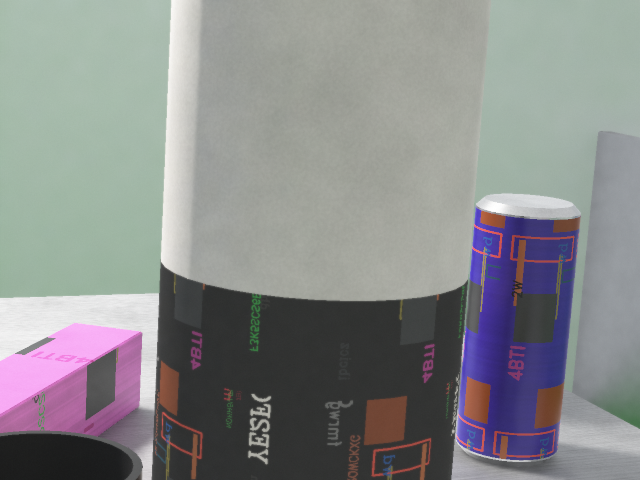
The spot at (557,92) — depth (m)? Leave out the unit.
3.267
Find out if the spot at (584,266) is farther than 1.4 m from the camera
yes
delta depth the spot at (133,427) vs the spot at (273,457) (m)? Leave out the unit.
0.357
